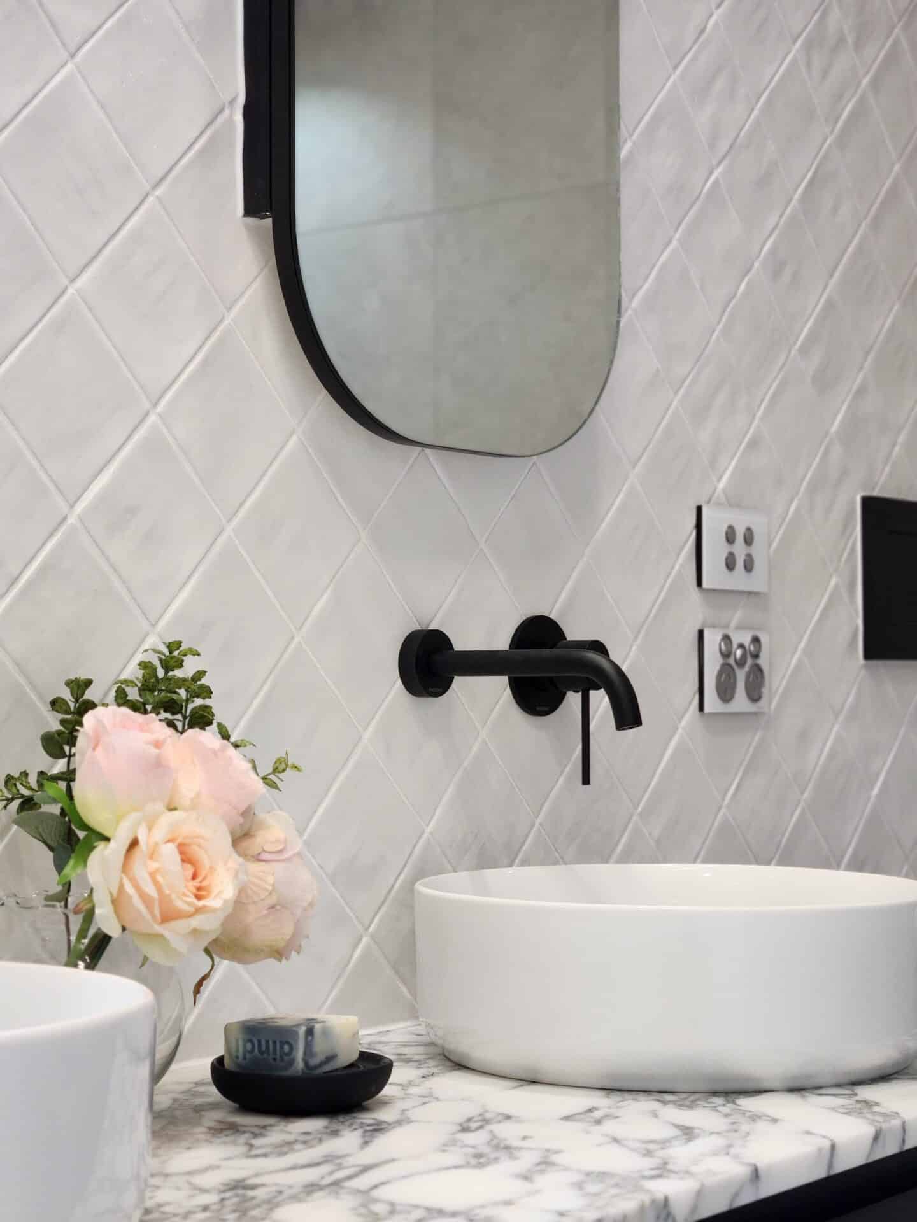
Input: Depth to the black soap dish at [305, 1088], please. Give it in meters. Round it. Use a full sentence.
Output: In this image, the depth of the black soap dish at [305, 1088] is roughly 1.3 meters.
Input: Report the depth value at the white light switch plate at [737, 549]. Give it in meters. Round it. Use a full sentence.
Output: The distance from the camera to the white light switch plate at [737, 549] is 1.9 meters.
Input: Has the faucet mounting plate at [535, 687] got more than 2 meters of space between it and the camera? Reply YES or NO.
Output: NO
